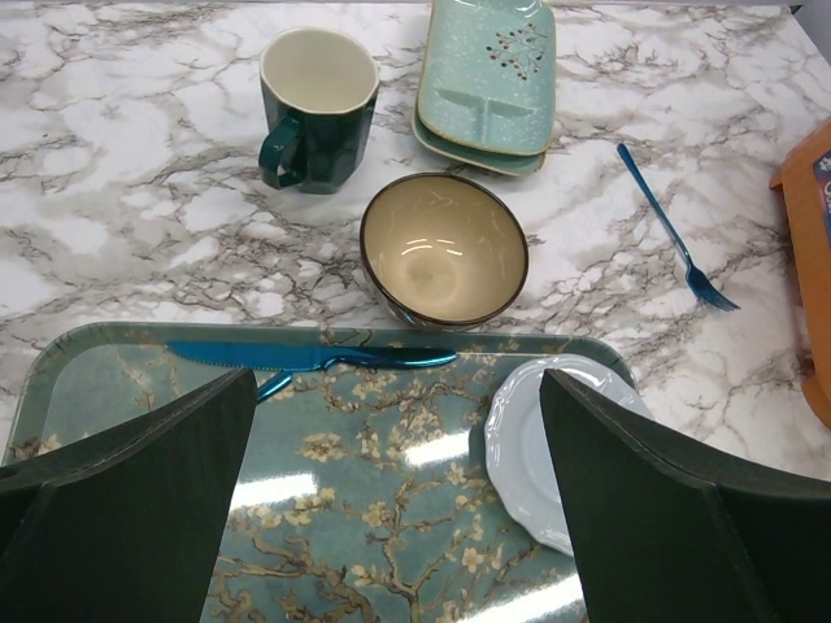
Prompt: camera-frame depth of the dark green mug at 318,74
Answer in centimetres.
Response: The camera is 36.2cm from the dark green mug at 318,74.

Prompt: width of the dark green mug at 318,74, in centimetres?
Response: The dark green mug at 318,74: about 7.8cm.

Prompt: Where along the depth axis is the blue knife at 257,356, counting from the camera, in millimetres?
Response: The depth is 375mm.

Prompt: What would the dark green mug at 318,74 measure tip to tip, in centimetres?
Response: About 12.3cm, I think.

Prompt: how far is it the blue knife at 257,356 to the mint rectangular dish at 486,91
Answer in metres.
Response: It's about 0.345m.

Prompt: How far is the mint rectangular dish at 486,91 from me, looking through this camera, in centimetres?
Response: Its depth is about 51.0cm.

